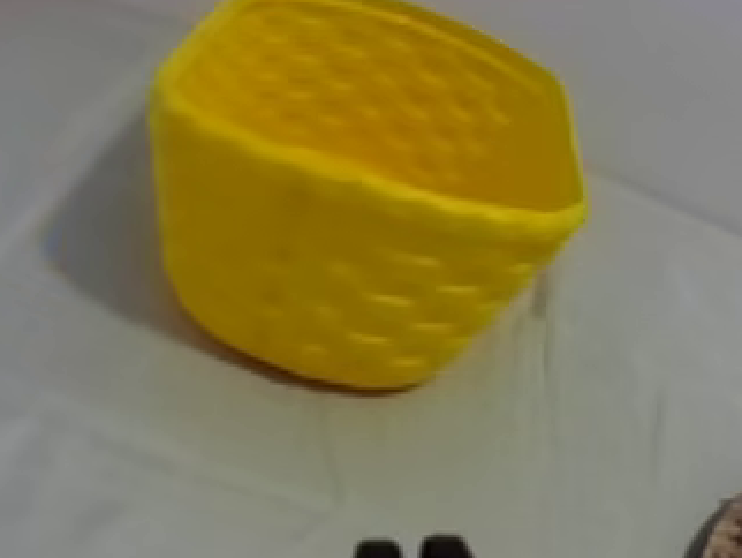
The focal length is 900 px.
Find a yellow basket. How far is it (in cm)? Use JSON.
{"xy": [362, 141], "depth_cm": 53.8}
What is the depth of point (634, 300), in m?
0.57
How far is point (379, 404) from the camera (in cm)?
43.7
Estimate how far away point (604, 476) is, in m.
0.44
